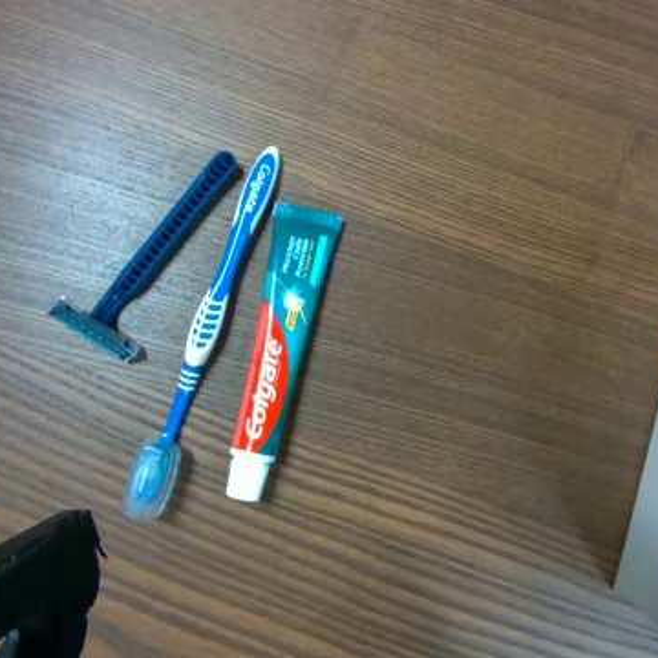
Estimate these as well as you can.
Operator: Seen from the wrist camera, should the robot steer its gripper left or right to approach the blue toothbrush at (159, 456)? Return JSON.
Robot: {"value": "left"}
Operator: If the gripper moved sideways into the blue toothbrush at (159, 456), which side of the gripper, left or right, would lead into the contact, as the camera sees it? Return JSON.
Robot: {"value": "left"}
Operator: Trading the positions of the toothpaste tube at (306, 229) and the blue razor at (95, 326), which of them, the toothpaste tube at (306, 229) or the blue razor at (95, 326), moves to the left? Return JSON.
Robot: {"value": "the toothpaste tube"}
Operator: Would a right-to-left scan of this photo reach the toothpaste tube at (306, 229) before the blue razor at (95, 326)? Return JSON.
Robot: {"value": "yes"}
